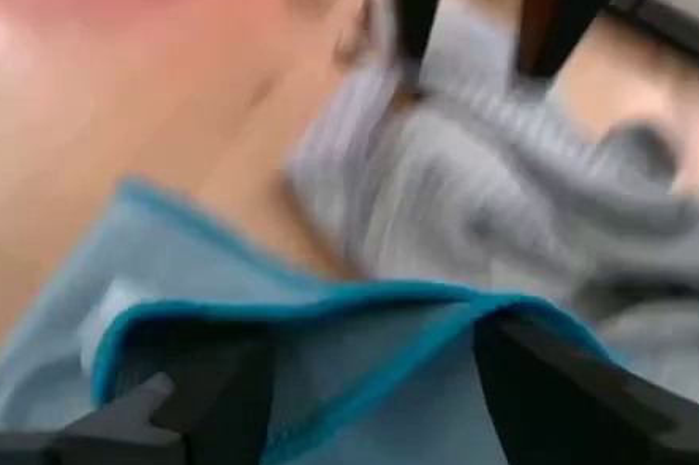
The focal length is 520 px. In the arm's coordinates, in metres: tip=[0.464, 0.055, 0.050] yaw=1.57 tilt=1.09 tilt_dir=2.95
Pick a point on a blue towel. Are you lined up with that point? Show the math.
Blue towel: at (383, 457)
Where the gripper would land, going straight down: (345, 363)
Gap right in the picture ≈ 0.030 m
Gap up in the picture ≈ -0.005 m
Picture right, in the arm's axes = (cos(yaw), sin(yaw)) = (cos(1.57), sin(1.57)) = (0.001, 1.000)
Picture up, in the arm's axes = (-sin(yaw), cos(yaw)) = (-1.000, 0.001)
Move = gap right × picture right + gap up × picture up = 0.030 × (0.001, 1.000) + (-0.005) × (-1.000, 0.001) = (0.005, 0.030) m
Goal = tip + move = (0.464, 0.055) + (0.005, 0.030) = (0.469, 0.085) m
Length of the move = √(0.005² + 0.030²) = 0.030 m
Lined up (within 0.02 m)? 0.030 ≥ 0.02, so no
